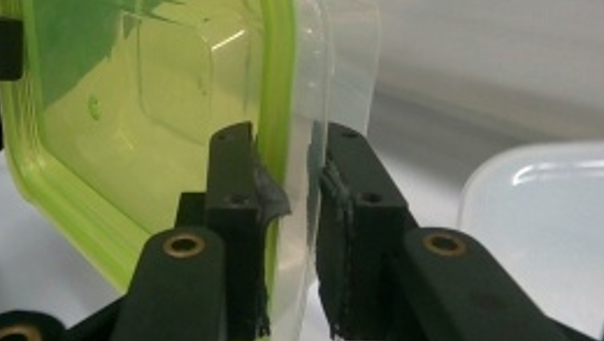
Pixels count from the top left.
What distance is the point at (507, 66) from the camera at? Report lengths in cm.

30.3 centimeters.

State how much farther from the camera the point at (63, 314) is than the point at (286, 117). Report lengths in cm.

23.9 centimeters.

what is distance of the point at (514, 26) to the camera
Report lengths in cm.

31.9 centimeters.

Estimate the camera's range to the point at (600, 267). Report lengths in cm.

22.9 centimeters.

